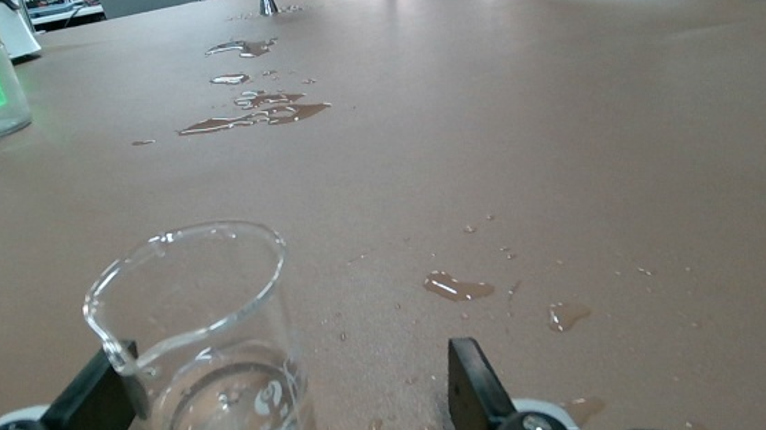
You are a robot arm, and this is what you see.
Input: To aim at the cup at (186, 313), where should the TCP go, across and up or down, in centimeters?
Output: 3 centimetres to the left; 2 centimetres up.
